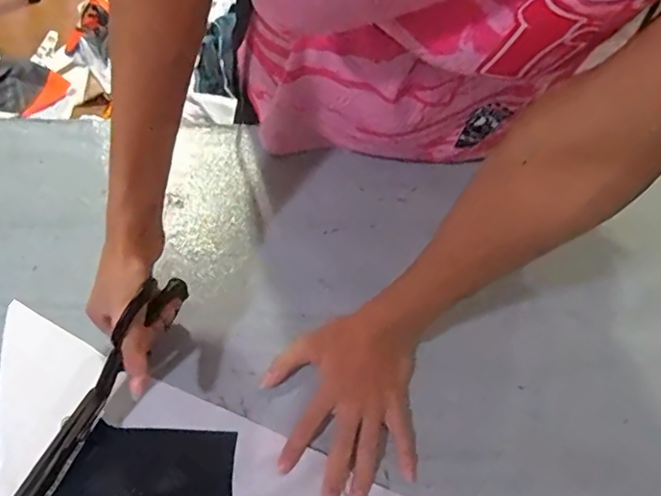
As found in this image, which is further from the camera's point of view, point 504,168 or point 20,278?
point 20,278

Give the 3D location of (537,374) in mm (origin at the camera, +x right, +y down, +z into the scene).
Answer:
(195, 127, 581)

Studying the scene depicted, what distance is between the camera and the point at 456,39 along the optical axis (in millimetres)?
370

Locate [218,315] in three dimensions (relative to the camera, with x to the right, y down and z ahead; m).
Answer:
(-0.112, 0.067, 0.540)

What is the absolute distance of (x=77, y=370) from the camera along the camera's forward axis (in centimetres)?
48.7

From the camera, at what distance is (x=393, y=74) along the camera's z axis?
0.491m

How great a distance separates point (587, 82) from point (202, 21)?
0.830ft

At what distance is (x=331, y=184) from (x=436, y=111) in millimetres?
149

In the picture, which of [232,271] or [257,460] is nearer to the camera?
[257,460]

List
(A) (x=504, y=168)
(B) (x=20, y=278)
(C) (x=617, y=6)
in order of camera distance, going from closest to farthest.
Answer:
(C) (x=617, y=6)
(A) (x=504, y=168)
(B) (x=20, y=278)

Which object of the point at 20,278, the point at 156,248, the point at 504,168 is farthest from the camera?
the point at 20,278

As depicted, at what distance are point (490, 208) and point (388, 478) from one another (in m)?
0.260

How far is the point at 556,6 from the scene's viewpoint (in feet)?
0.998

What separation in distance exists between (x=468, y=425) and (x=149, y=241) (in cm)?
34.1

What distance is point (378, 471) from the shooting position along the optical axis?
0.502 m

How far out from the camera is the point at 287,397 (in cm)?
50.6

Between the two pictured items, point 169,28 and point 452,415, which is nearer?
point 169,28

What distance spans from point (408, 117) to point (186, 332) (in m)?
0.285

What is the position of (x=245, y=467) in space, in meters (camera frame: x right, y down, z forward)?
(-0.076, 0.194, 0.474)

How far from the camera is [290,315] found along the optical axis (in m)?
0.554

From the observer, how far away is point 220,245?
1.893 feet

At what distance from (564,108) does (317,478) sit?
0.337 m

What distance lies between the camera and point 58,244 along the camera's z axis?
542mm
